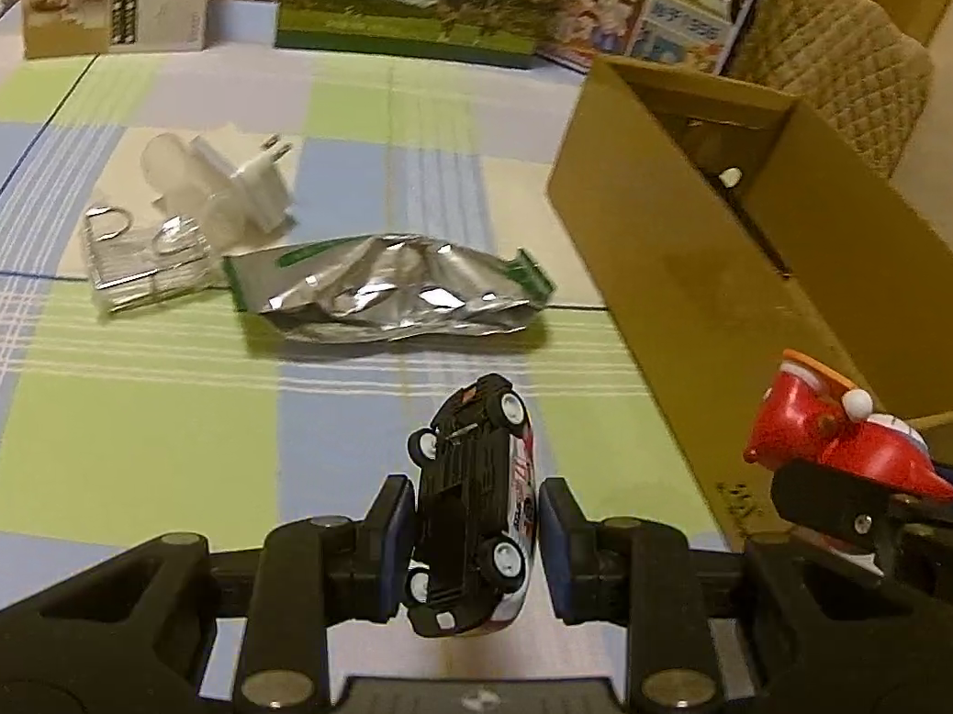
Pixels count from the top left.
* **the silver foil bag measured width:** 60 mm
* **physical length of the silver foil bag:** 181 mm
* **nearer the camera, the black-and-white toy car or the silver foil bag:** the black-and-white toy car
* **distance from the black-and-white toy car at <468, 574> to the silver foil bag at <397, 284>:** 267 mm
